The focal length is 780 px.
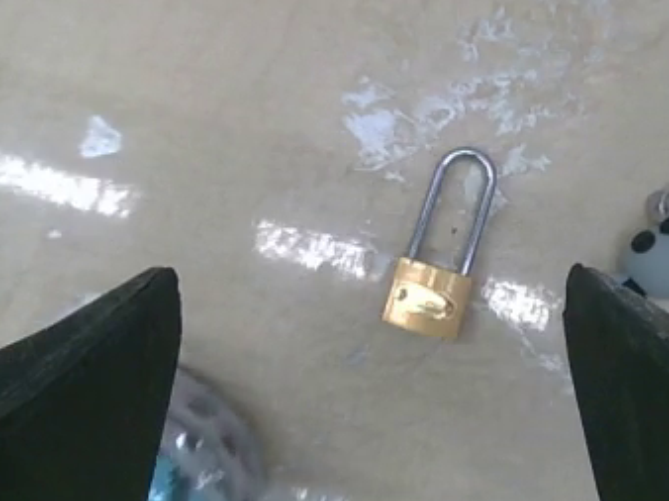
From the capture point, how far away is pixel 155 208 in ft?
1.034

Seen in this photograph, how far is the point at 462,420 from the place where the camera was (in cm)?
30.5

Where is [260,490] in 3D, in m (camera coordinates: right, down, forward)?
(-0.028, 0.091, 0.305)

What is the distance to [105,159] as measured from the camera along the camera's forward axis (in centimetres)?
31.7

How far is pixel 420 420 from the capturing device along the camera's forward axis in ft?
1.003

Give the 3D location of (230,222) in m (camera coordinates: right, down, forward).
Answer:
(-0.041, -0.011, 0.313)

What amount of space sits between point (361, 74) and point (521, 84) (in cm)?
6.4

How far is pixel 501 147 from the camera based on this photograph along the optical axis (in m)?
0.304

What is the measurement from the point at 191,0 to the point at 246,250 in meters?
0.104

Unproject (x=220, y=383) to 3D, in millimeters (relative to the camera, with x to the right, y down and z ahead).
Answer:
(-44, 51, 312)

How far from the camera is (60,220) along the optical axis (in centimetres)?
31.8

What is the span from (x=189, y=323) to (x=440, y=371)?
0.100 metres

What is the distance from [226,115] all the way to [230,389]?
0.108 meters

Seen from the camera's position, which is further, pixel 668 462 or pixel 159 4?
pixel 159 4

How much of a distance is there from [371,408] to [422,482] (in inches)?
1.34

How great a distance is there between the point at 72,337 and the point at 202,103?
21.9cm

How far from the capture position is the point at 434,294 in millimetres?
293

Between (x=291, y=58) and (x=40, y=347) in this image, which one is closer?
(x=40, y=347)

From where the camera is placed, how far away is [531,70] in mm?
303

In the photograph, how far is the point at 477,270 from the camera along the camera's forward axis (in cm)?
30.5

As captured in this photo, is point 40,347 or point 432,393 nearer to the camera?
point 40,347
